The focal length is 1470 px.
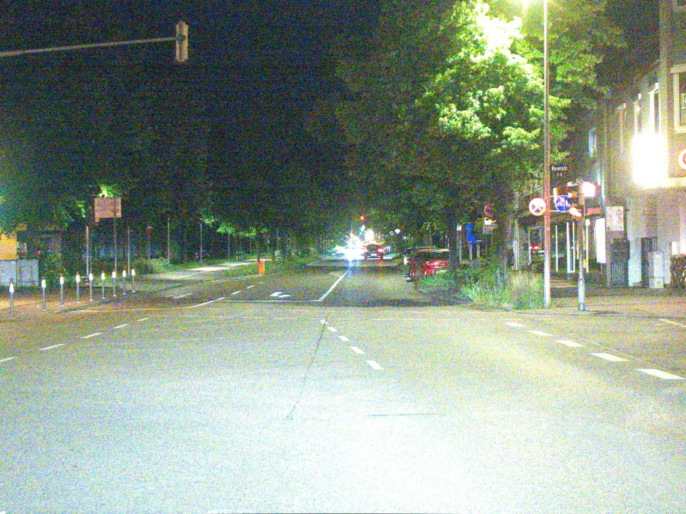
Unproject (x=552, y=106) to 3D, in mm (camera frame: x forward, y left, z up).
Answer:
(39038, -5568, 3963)

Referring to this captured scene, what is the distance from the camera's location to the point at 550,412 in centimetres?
1371

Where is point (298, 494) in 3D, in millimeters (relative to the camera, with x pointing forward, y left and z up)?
(8983, 271, -1444)

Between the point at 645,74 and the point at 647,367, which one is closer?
the point at 647,367

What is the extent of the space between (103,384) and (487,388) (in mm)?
4183

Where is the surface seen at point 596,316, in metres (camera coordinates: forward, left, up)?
(32.34, -5.56, -1.31)

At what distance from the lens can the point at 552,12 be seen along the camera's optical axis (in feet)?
131

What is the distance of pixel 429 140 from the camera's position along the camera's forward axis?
4016 cm

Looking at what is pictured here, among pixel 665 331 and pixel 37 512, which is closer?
pixel 37 512

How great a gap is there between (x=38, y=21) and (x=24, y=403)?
4597 centimetres

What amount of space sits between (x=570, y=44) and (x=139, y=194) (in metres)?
32.8

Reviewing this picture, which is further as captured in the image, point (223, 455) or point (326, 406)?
point (326, 406)

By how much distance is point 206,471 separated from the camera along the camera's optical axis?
9.81 metres

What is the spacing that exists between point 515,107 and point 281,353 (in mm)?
19737

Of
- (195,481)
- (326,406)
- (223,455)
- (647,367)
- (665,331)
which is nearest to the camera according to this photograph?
(195,481)

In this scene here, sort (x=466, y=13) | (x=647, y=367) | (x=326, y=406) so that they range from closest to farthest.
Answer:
(x=326, y=406)
(x=647, y=367)
(x=466, y=13)

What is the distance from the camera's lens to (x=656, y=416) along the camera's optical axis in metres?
13.5

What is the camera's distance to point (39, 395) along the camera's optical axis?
48.2ft

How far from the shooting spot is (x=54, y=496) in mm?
8974

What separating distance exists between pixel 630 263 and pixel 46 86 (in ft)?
82.4

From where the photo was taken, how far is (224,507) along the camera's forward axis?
28.2ft

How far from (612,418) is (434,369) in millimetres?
5581

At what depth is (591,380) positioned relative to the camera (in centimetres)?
1727
